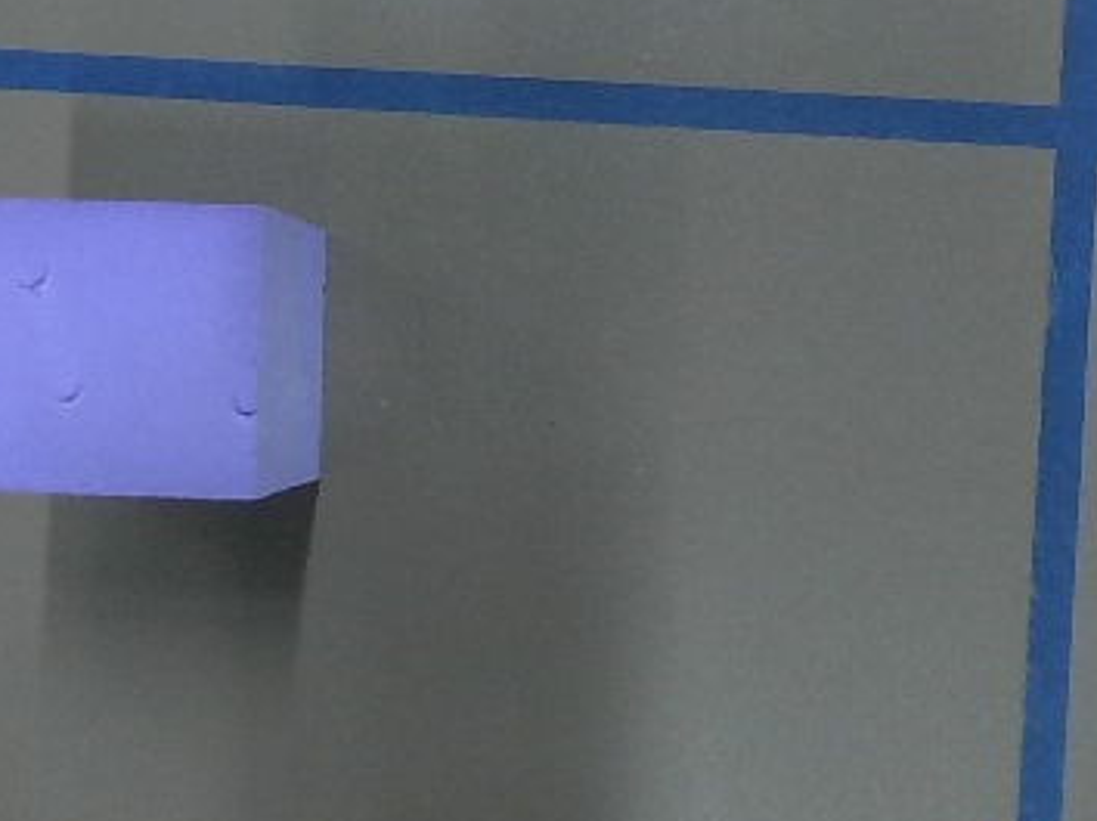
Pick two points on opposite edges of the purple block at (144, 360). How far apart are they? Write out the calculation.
Physical size ≈ 6.0 cm
Edges: (140, 493), (149, 202)
Size in the image = √((149 − 140)² + (493 − 202)²) = 291 px
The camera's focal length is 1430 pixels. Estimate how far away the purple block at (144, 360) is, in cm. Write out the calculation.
Depth = focal length × physical size / size in the image = 1430 × 6.0 / 291 = 29.5 cm
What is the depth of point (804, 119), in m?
0.346
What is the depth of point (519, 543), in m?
0.346
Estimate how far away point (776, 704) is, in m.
0.340
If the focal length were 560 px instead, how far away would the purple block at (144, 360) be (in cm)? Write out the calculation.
Depth = focal length × physical size / size in the image = 560 × 6.0 / 291 = 11.5 cm
